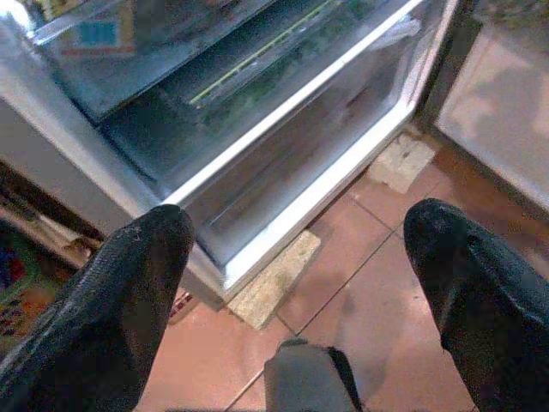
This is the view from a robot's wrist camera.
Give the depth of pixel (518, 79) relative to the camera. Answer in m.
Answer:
Somewhere near 0.504 m.
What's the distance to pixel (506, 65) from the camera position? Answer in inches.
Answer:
Its depth is about 19.7 in.
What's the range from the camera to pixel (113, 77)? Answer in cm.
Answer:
Roughly 34.8 cm from the viewpoint.
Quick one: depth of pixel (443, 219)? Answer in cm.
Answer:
Its depth is about 8.5 cm.
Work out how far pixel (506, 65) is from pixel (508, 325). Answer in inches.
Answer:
roughly 22.7 in
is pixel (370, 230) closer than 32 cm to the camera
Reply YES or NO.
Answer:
NO.
